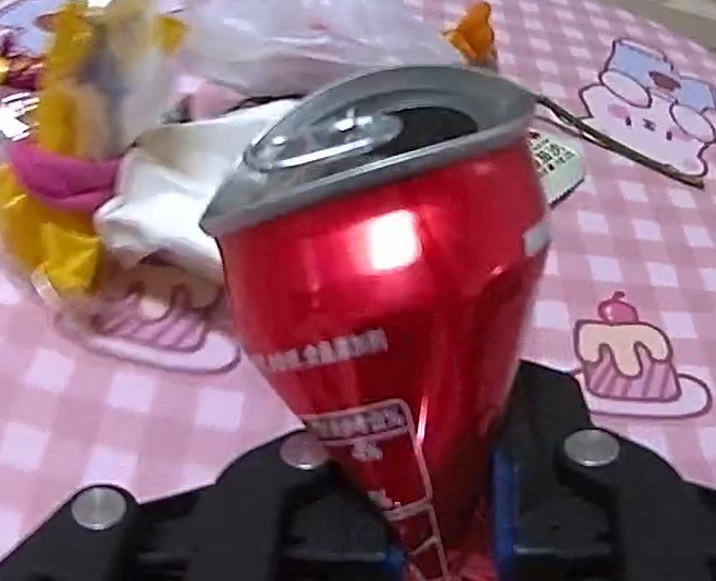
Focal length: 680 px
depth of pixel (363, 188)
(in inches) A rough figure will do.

3 in.

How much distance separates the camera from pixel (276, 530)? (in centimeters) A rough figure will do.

7 cm.

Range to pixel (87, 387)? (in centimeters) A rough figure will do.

17 cm.

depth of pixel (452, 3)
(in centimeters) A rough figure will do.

36 cm.

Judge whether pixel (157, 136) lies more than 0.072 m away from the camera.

Yes.

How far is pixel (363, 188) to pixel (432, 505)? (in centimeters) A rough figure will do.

4 cm.

